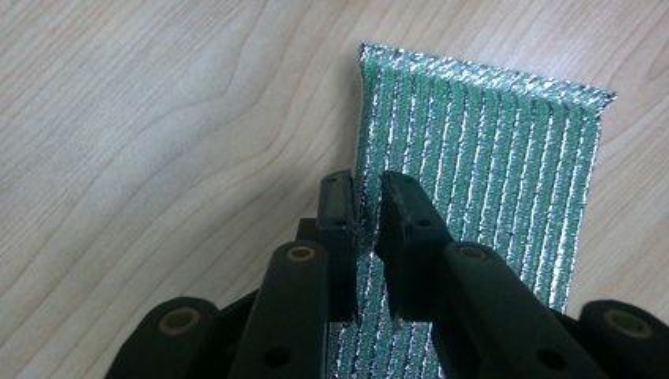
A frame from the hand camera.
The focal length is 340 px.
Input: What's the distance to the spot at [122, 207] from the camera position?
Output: I'd estimate 12.2 centimetres.
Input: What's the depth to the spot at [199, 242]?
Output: Roughly 12.5 centimetres from the viewpoint.
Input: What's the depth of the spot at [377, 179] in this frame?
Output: Maybe 10.6 centimetres.
